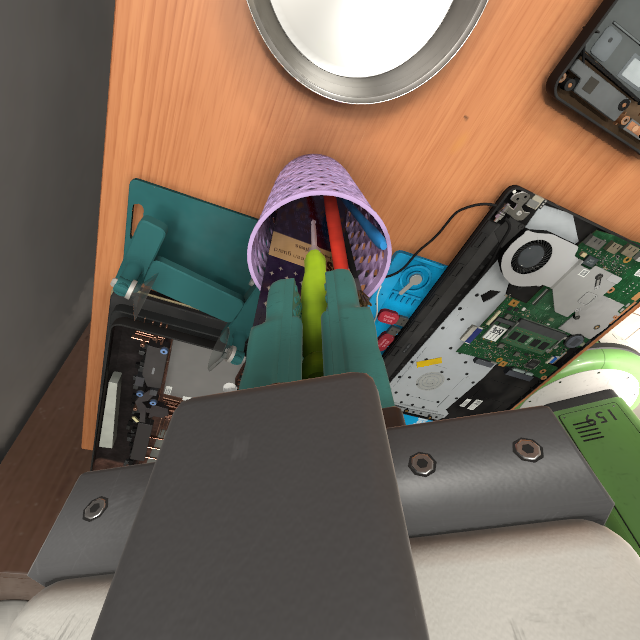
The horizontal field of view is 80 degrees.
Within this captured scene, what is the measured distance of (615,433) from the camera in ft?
2.884

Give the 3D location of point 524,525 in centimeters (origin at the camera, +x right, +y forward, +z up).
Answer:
(3.1, 5.7, -3.1)

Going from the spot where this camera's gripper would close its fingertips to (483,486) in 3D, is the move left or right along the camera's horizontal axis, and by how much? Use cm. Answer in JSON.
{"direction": "right", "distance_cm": 2.8}

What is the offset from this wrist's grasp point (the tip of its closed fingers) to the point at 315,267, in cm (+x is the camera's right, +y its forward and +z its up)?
(-0.1, 1.6, 1.7)

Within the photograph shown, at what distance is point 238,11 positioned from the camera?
256 millimetres

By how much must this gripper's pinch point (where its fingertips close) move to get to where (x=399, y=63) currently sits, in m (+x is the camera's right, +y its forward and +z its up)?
(0.058, 0.111, 0.176)

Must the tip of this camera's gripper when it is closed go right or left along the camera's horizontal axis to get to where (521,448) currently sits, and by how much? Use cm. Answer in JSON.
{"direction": "right", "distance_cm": 3.6}

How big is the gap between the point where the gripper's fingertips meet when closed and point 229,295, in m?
0.183

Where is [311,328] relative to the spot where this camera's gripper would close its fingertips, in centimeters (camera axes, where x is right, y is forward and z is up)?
(-0.1, -2.2, -1.0)

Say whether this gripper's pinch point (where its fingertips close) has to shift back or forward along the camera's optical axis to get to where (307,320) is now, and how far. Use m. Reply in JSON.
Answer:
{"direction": "back", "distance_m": 0.018}

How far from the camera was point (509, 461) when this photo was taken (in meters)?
0.063

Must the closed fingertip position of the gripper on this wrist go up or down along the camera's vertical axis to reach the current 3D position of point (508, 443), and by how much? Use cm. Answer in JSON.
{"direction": "down", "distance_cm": 2.9}

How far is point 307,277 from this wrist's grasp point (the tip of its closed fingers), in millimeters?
15

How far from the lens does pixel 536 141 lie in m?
0.320

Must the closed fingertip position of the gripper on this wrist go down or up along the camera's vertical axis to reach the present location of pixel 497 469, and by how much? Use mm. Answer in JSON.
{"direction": "down", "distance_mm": 32}

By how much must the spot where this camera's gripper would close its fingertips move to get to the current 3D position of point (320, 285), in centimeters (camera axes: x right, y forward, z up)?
(0.2, 0.1, 0.7)

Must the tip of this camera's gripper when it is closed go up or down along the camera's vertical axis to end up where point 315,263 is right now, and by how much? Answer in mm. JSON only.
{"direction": "up", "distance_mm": 19}

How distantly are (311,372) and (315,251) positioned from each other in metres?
0.085
